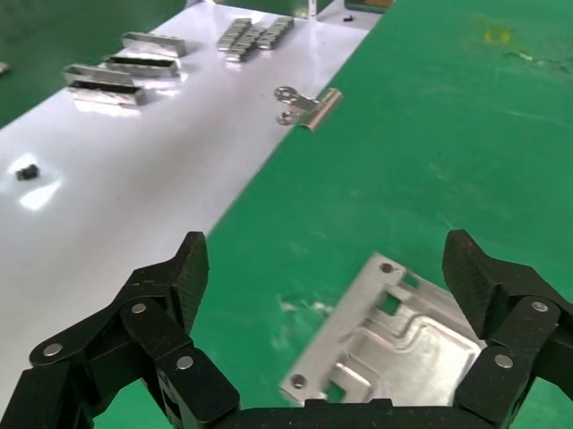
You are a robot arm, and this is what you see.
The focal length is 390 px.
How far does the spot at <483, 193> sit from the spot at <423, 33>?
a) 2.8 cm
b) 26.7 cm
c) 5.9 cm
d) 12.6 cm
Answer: b
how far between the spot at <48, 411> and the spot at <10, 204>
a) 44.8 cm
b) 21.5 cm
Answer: a
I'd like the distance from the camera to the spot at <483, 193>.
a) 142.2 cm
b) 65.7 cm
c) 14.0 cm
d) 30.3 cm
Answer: d
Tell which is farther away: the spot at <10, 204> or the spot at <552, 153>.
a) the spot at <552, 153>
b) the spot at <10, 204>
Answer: b
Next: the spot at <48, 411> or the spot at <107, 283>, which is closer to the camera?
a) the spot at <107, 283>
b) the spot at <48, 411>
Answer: b
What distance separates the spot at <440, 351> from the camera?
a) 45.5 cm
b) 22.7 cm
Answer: b
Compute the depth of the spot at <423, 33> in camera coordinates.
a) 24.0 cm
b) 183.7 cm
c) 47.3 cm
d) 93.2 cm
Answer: c
